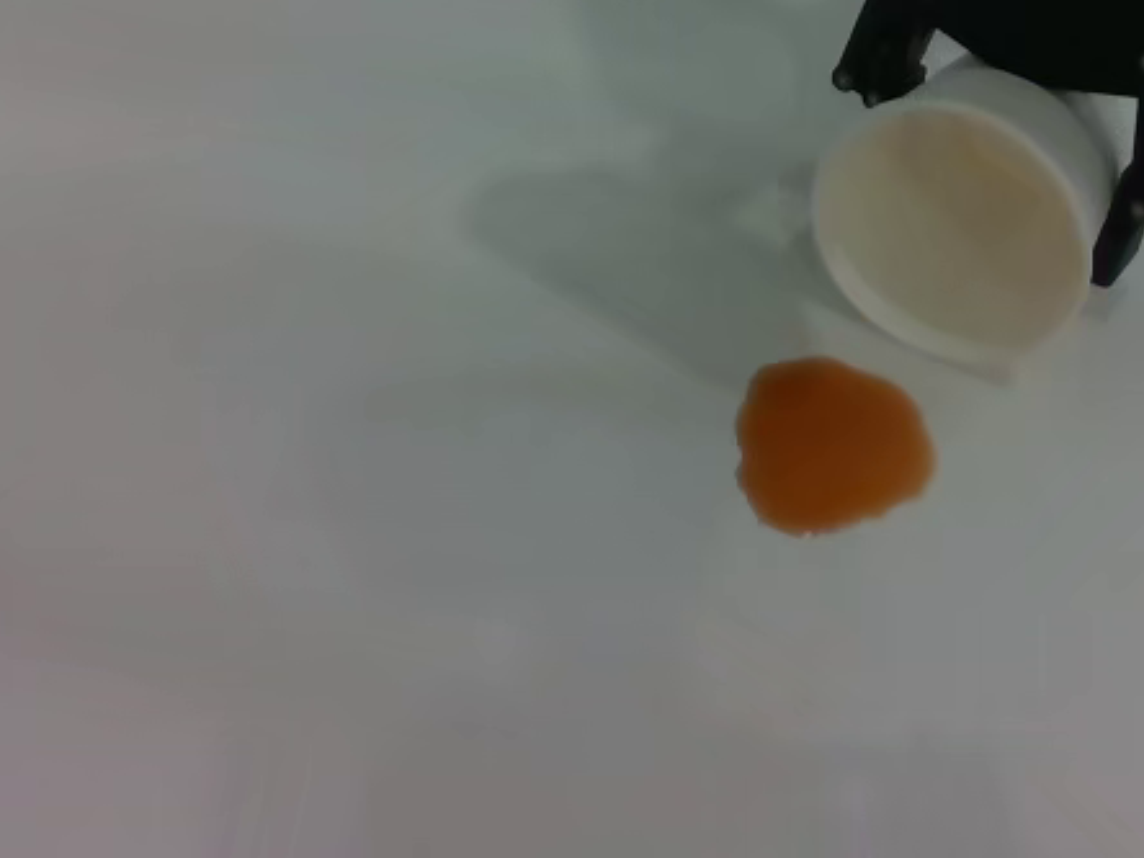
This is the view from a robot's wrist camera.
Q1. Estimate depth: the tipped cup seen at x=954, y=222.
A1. Around 40.2cm.

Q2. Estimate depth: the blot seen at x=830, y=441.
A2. Around 38.5cm.

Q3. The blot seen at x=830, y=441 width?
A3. It's about 4.8cm across.

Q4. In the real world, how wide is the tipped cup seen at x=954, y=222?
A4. I'd put it at 7.3cm.

